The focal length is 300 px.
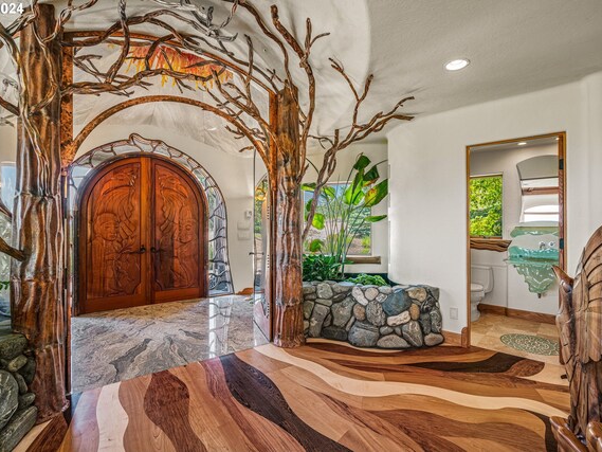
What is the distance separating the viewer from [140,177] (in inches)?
184

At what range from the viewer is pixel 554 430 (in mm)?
1083

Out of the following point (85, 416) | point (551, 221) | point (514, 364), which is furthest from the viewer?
point (551, 221)

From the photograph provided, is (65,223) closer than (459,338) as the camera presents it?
Yes

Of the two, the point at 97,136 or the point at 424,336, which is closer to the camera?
the point at 424,336

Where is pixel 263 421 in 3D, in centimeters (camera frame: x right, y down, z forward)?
(-22, 120, 185)

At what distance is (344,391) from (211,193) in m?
3.99

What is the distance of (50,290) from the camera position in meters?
1.95

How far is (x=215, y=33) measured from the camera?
218 centimetres

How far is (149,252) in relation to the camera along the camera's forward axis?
4.75 meters

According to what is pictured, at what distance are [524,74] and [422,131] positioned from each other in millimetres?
1077

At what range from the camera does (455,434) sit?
169 cm

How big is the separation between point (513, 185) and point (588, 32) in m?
2.53

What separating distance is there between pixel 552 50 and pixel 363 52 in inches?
53.2

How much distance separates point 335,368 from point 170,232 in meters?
3.54

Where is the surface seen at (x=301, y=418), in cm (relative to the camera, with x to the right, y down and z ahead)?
(0, 120, 187)

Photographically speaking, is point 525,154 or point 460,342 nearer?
point 460,342

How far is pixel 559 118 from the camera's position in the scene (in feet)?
8.45

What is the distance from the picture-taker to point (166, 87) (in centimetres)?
412

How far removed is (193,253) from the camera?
201 inches

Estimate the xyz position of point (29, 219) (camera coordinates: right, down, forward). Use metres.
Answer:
(-1.65, -0.04, 1.91)

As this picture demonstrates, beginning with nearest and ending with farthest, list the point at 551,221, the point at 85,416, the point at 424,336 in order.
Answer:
the point at 85,416 < the point at 424,336 < the point at 551,221

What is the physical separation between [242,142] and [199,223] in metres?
1.55
